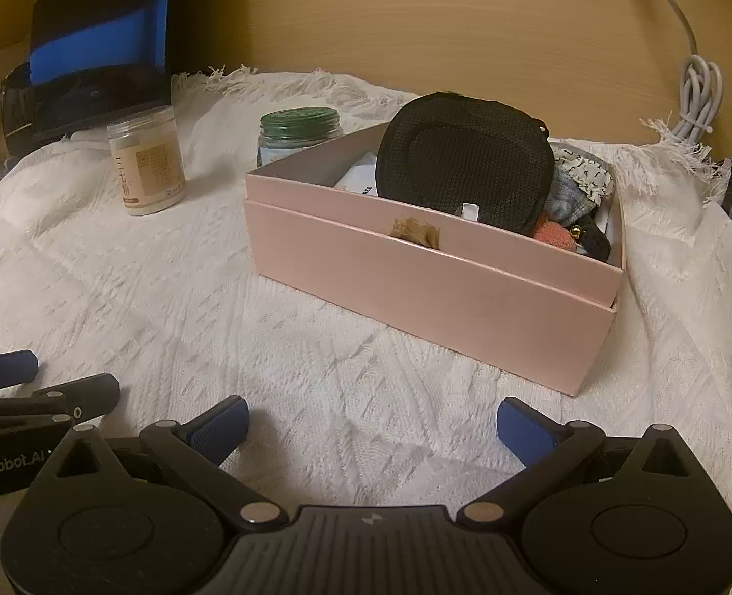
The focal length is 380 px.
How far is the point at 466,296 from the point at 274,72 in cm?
43.1

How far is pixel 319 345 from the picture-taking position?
0.548 feet

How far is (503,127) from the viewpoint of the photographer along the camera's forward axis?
20.3 centimetres

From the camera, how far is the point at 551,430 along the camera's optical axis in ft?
0.286

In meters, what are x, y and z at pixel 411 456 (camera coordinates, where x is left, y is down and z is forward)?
(-0.015, 0.055, 0.122)

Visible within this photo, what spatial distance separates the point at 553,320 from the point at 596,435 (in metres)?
0.059

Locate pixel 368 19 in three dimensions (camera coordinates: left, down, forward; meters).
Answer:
(0.000, -0.303, 0.331)

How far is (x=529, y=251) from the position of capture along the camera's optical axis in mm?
123

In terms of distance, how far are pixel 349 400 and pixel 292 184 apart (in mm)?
98

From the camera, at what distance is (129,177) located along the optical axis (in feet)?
0.926

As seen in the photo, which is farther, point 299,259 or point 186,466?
point 299,259

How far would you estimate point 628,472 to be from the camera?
0.058 meters

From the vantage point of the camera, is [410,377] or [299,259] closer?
[410,377]

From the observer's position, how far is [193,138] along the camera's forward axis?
1.322ft

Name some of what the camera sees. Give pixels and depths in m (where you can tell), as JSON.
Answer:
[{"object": "black mesh oval pouch", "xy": [465, 166]}, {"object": "pale pink rectangular cardboard box", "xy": [419, 278], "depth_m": 0.152}]

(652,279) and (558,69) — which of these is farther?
(558,69)

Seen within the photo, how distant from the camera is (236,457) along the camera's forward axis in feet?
0.400

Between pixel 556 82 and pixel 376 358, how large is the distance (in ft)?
0.992
